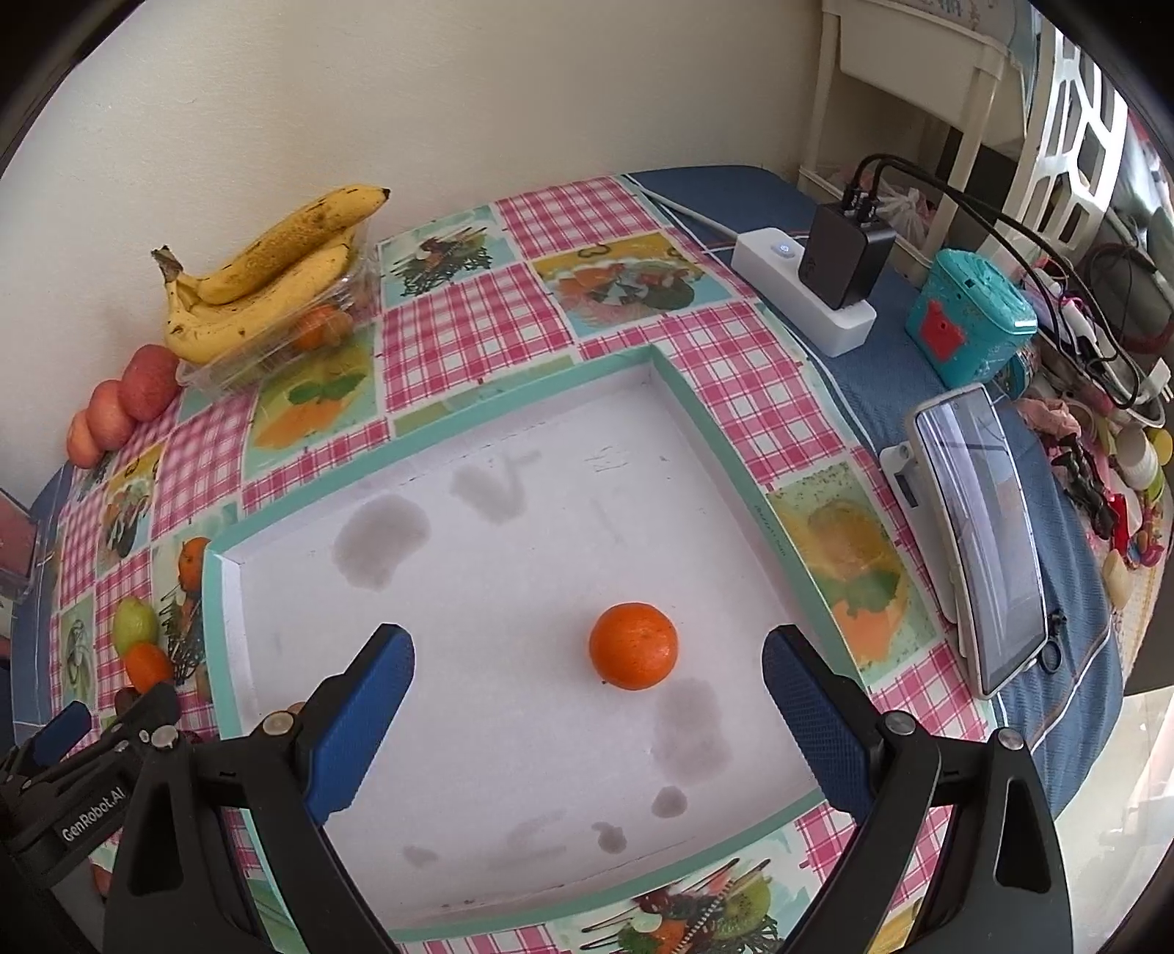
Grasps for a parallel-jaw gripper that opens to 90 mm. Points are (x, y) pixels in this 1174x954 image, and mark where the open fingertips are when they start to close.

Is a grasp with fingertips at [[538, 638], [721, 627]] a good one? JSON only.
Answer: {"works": true}

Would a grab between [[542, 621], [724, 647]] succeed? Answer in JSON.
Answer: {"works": true}

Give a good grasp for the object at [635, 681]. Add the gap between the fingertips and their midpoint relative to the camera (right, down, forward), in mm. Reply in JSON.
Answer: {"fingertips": [[569, 627], [694, 671]], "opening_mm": 59, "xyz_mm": [20, 63, 189]}

